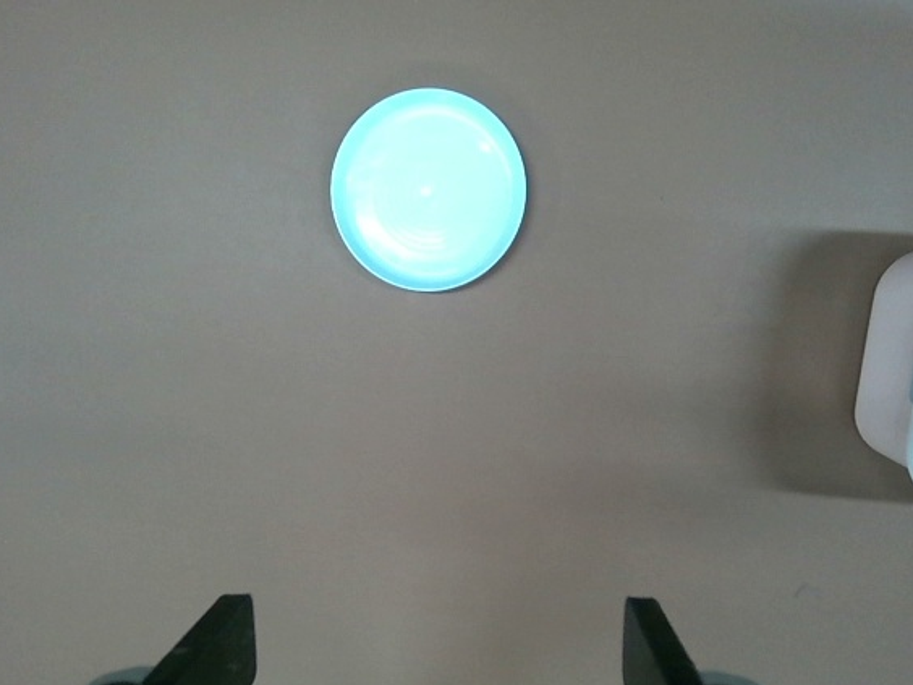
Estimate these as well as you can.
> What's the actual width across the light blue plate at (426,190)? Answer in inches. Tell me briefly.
Best guess: 7.3 in.
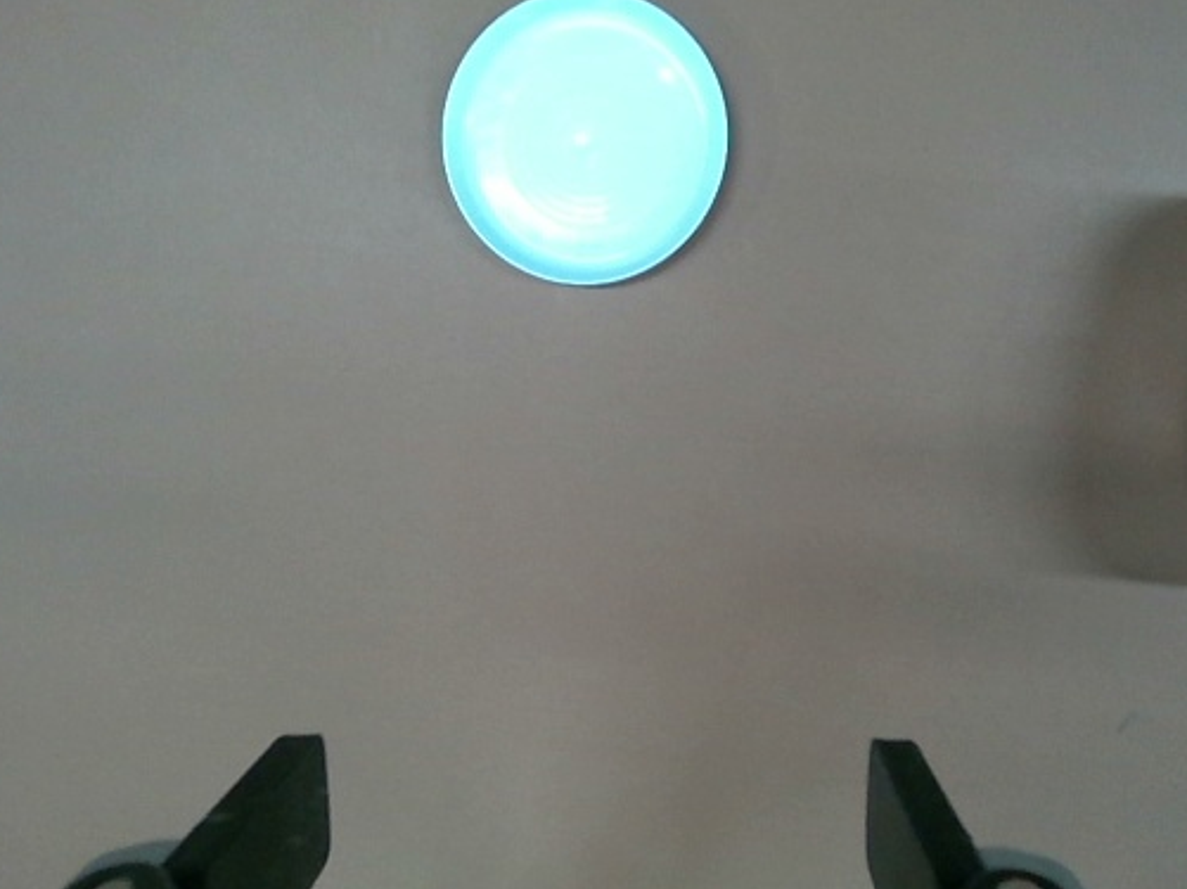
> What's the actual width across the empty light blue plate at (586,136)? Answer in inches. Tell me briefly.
Best guess: 7.4 in.
